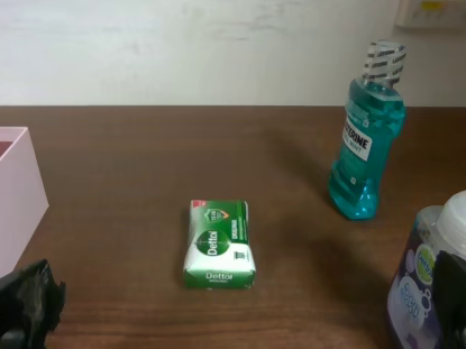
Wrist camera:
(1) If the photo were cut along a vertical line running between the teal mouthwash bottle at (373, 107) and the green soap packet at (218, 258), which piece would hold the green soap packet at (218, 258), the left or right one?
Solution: left
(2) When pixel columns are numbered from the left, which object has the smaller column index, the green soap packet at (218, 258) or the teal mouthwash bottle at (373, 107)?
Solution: the green soap packet
